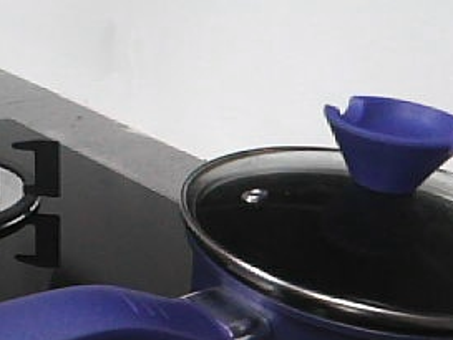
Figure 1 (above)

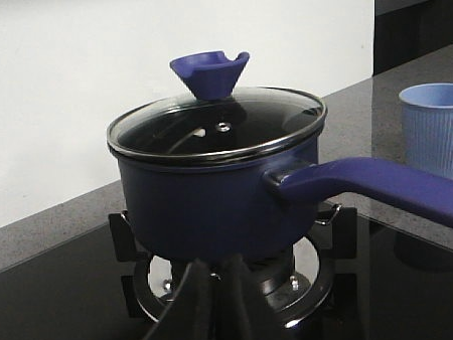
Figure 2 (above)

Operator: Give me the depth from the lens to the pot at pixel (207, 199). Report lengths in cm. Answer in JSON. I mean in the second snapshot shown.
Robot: {"result_cm": 30.6}
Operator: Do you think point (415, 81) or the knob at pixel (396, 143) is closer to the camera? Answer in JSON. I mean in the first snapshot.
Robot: {"result": "knob at pixel (396, 143)"}
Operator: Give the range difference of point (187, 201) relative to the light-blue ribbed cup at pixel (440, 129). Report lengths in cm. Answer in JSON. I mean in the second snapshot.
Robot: {"result_cm": -17.5}
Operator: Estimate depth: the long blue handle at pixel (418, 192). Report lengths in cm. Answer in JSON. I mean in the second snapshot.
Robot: {"result_cm": 23.0}
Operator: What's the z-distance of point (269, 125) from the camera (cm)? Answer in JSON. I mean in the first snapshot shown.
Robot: {"result_cm": 75.2}
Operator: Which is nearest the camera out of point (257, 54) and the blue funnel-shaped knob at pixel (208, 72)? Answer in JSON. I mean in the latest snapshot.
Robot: {"result": "blue funnel-shaped knob at pixel (208, 72)"}
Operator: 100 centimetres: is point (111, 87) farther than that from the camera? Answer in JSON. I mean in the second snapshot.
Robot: {"result": false}
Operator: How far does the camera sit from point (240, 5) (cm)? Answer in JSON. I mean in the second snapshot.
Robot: {"result_cm": 70.3}
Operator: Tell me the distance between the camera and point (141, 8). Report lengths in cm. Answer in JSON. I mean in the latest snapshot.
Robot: {"result_cm": 60.7}
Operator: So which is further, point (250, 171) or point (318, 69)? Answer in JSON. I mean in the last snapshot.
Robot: {"result": "point (318, 69)"}
